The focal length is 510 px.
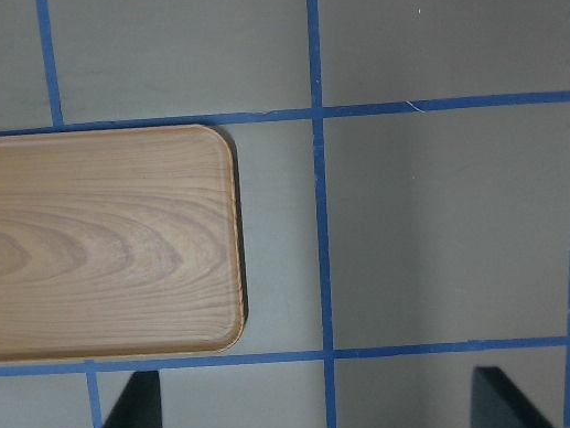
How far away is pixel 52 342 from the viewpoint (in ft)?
1.696

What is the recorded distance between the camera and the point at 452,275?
1.662 feet

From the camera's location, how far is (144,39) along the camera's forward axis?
0.458 metres

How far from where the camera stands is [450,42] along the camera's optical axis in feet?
1.512

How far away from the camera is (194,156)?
18.89 inches

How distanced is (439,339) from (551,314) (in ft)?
0.371

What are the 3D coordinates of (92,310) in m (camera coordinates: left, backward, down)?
(0.193, -0.510, 0.096)

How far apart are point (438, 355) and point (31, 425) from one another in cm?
42.8

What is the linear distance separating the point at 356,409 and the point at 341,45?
364 millimetres

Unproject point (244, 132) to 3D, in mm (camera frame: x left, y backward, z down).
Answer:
(38, -476, -76)

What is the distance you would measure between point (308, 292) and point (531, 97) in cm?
27.9

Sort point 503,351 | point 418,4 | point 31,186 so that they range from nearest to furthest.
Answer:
point 418,4
point 31,186
point 503,351

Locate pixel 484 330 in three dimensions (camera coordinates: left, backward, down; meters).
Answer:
(-0.200, -0.519, 0.116)

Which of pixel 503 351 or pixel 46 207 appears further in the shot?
pixel 503 351

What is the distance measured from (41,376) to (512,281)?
48.4cm

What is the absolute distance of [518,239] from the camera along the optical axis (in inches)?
19.66

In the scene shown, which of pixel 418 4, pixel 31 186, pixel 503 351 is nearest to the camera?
pixel 418 4

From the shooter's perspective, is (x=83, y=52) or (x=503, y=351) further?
(x=503, y=351)

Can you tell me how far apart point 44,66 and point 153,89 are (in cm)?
10.3

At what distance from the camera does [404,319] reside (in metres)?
0.516

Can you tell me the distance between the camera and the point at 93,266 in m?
0.501

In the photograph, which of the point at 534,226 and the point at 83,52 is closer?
the point at 83,52

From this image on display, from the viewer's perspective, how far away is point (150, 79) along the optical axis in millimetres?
465
